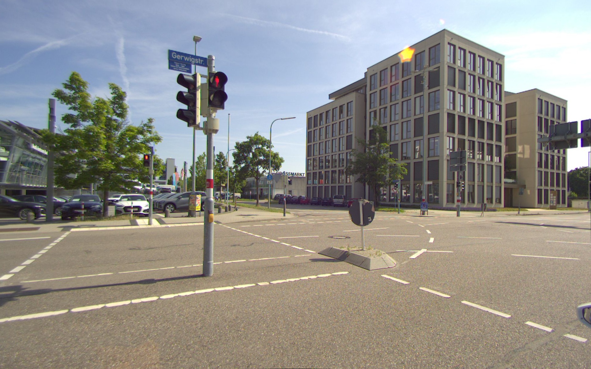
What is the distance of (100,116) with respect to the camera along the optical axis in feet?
46.1

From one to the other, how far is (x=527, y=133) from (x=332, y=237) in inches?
2741

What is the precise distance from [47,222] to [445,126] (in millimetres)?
48796

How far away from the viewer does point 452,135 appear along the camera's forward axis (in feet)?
156

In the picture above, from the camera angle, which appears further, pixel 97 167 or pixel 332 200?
pixel 332 200

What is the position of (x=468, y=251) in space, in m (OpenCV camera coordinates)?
(4.20, 1.54, 7.44)

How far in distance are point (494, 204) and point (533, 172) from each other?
18.8m

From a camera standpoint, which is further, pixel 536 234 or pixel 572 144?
pixel 572 144

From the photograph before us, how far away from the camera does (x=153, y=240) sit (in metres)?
8.63

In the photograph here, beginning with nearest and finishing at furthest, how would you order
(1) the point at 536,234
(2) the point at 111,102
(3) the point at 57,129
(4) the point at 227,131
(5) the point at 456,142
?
1. (1) the point at 536,234
2. (3) the point at 57,129
3. (2) the point at 111,102
4. (4) the point at 227,131
5. (5) the point at 456,142

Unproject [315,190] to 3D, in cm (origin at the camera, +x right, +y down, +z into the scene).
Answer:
(446, 83, 7619)

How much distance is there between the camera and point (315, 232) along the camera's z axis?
1108 centimetres

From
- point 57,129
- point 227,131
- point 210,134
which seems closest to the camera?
point 210,134

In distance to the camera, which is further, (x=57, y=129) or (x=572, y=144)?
(x=572, y=144)

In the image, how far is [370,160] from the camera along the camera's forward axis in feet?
136

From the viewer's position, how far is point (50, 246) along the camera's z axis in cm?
759

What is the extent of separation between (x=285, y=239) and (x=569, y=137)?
23.7 meters

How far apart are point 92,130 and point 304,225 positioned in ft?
33.8

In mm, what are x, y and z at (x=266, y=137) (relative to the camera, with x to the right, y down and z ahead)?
(-3473, -5202, 33285)

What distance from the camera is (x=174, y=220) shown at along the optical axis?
14.6 meters

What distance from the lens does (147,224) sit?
13.5 metres

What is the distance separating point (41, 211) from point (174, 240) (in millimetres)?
13198

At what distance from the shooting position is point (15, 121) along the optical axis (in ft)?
90.3
